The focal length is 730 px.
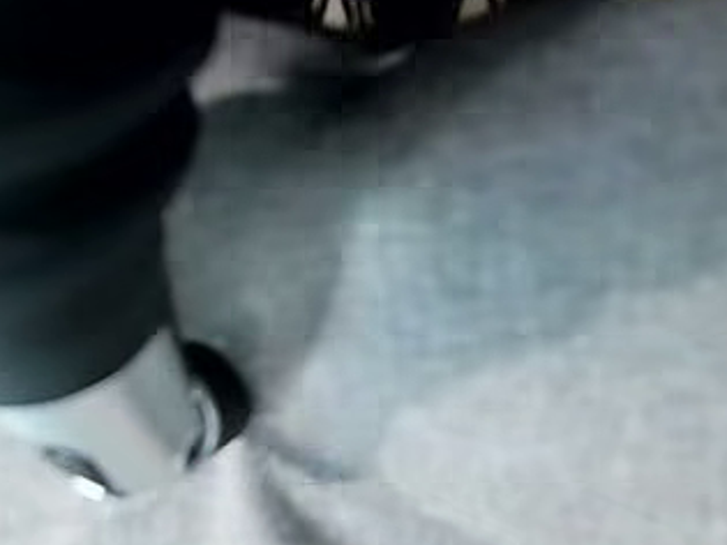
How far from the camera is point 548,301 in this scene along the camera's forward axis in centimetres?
8.7

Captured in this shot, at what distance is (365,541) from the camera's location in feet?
0.315

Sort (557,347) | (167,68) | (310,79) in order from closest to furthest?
(167,68) < (557,347) < (310,79)

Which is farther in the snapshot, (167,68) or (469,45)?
(469,45)

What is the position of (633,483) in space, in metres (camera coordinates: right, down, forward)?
(0.031, 0.024, 0.082)

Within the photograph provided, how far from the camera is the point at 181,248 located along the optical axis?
0.100 metres

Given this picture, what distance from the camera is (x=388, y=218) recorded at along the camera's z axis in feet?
0.299

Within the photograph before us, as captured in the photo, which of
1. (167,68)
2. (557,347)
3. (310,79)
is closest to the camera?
(167,68)

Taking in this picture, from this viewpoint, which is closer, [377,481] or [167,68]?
[167,68]

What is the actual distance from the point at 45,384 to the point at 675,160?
7.4 cm

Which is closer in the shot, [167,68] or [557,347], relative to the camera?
[167,68]

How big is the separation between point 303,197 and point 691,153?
0.152 ft

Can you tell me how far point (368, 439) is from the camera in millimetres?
95

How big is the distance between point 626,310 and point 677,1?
0.124 feet

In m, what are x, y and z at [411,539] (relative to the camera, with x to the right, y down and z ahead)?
(0.006, 0.036, 0.095)

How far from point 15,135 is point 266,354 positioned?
5.0cm

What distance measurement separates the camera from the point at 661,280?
0.279ft

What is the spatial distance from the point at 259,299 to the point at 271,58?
3.6cm

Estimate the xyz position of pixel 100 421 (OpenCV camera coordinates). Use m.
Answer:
(-0.029, 0.017, 0.079)

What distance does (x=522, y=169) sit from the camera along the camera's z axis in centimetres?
8.9

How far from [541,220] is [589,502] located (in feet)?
0.110

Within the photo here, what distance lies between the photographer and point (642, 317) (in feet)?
0.279

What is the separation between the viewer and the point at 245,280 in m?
0.097
